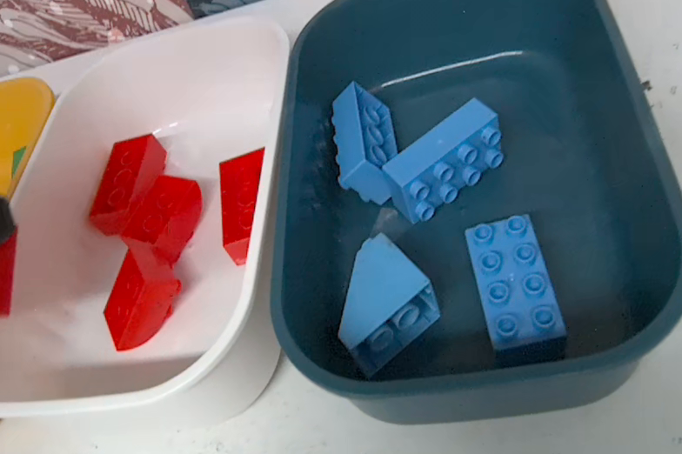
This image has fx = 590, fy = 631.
Query: If the camera had to face away from the white rounded plastic tub at x=195, y=84, which way would it rotate, right or left?
Result: Right.
Query: With y measured upward from the image's bottom edge, is the y of the light blue studded plastic brick at x=392, y=309 less than the y of the light blue sloped plastic brick at x=364, y=131?
Result: Yes.
